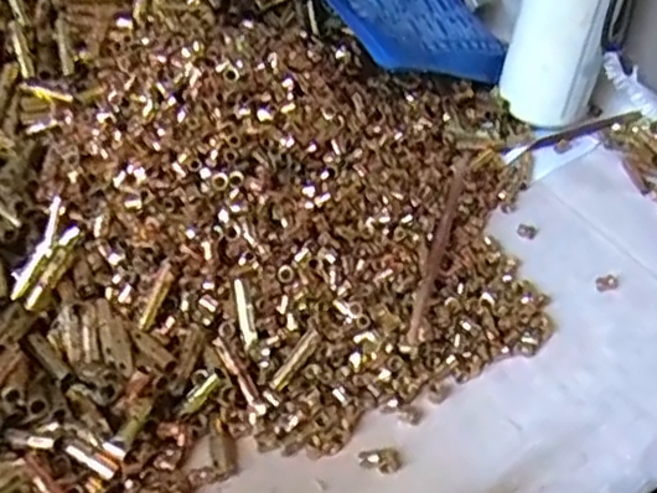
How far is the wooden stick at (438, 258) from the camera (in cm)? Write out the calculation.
Edge pixels: (467, 152), (407, 345)
True size: about 13.2 cm
Size in the image = sqrt((467 - 407)^2 + (345 - 152)^2) = 202 px
Focal length: about 780 px
Distance from the camera = focal length * true size / size in the image = 780 * 13.2 / 202 = 51.0 cm
